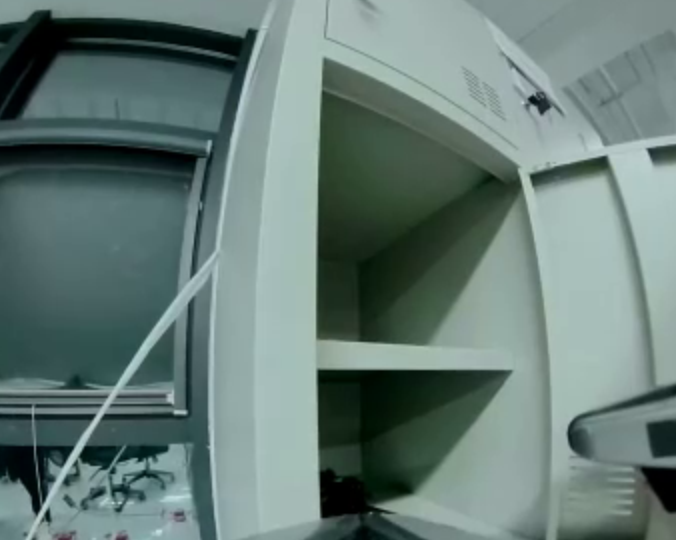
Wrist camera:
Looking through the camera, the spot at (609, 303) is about 23.3 cm away.
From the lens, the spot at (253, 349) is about 13.3 cm away.
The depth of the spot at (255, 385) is 12.3 cm.
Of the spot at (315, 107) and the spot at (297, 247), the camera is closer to the spot at (297, 247).
